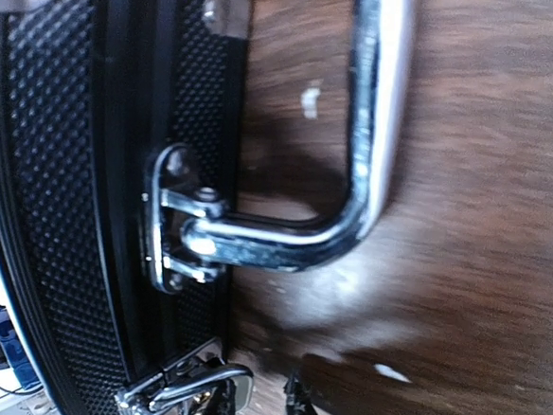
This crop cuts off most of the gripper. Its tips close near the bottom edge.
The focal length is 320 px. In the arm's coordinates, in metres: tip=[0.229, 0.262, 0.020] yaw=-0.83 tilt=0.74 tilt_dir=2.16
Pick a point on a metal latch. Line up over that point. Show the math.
Metal latch: at (162, 406)
Spot straight below the gripper: (279, 380)
Offset right in the image ≈ -0.013 m
Offset up in the image ≈ 0.006 m (measured parallel to the ground, though from here the point appears below the landing spot)
Image right, in the arm's axes = (cos(yaw), sin(yaw)) = (cos(-0.83), sin(-0.83)) = (0.675, -0.738)
Image up, in the arm's axes = (-sin(yaw), cos(yaw)) = (0.738, 0.675)
Move = offset right × image right + offset up × image up = -0.013 × (0.675, -0.738) + 0.006 × (0.738, 0.675) = (-0.004, 0.014) m
Target = tip + move = (0.229, 0.262) + (-0.004, 0.014) = (0.225, 0.276) m
Length of the move = √((-0.004)² + 0.014²) = 0.015 m
Lined up to begin with (within 0.02 m)? 0.015 < 0.02, so yes
